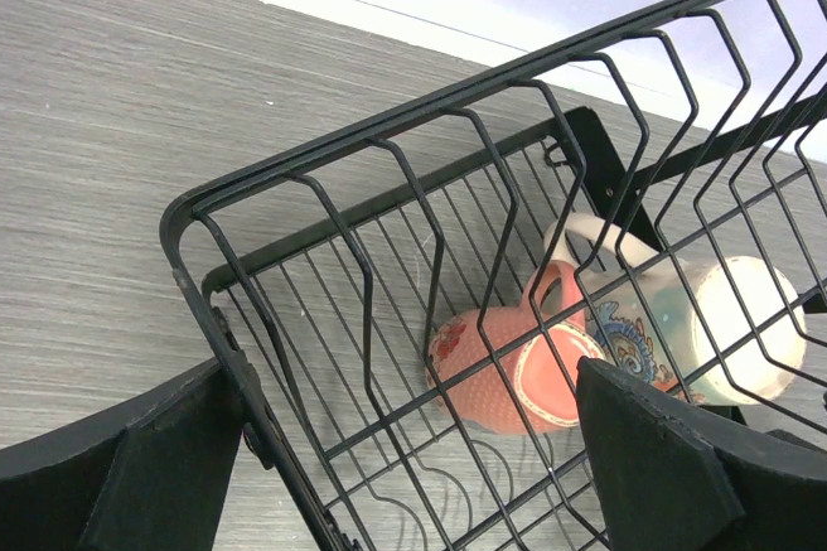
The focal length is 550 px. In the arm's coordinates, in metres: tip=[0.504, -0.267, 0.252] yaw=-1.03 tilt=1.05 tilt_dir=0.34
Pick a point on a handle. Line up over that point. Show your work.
Handle: at (557, 270)
Spot straight below the gripper: (306, 379)
Gap right in the image ≈ 0.123 m
Gap up in the image ≈ 0.059 m
Image right, in the arm's axes = (cos(yaw), sin(yaw)) = (cos(-1.03), sin(-1.03)) = (0.515, -0.857)
Image up, in the arm's axes = (-sin(yaw), cos(yaw)) = (0.857, 0.515)
Move = gap right × image right + gap up × image up = 0.123 × (0.515, -0.857) + 0.059 × (0.857, 0.515) = (0.114, -0.075) m
Target = tip + move = (0.504, -0.267) + (0.114, -0.075) = (0.618, -0.342) m
Length of the move = √(0.114² + (-0.075)²) = 0.136 m
Lined up to begin with (within 0.02 m)? 0.136 ≥ 0.02, so no
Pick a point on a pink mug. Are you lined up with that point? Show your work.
Pink mug: at (483, 402)
Spot straight below the gripper: (306, 379)
Gap right in the image ≈ 0.079 m
Gap up in the image ≈ -0.014 m
Image right, in the arm's axes = (cos(yaw), sin(yaw)) = (cos(-1.03), sin(-1.03)) = (0.515, -0.857)
Image up, in the arm's axes = (-sin(yaw), cos(yaw)) = (0.857, 0.515)
Move = gap right × image right + gap up × image up = 0.079 × (0.515, -0.857) + (-0.014) × (0.857, 0.515) = (0.029, -0.075) m
Target = tip + move = (0.504, -0.267) + (0.029, -0.075) = (0.533, -0.342) m
Length of the move = √(0.029² + (-0.075)²) = 0.080 m
Lined up (within 0.02 m)? 0.080 ≥ 0.02, so no
